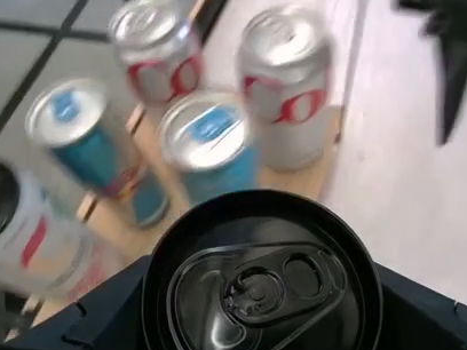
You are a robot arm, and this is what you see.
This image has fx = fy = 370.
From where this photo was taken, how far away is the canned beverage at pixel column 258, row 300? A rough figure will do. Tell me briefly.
Somewhere near 9 cm.
